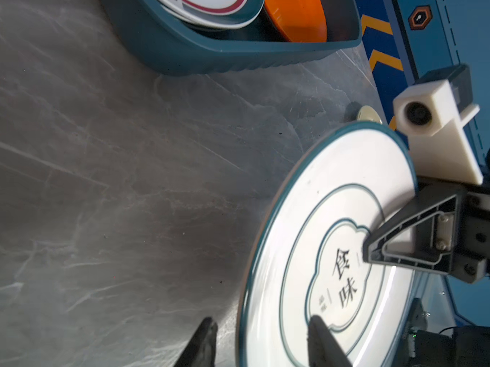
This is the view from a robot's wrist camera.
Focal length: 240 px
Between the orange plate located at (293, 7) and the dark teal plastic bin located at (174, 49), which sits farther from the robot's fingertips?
The orange plate
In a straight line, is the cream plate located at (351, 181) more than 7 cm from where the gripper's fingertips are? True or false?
True
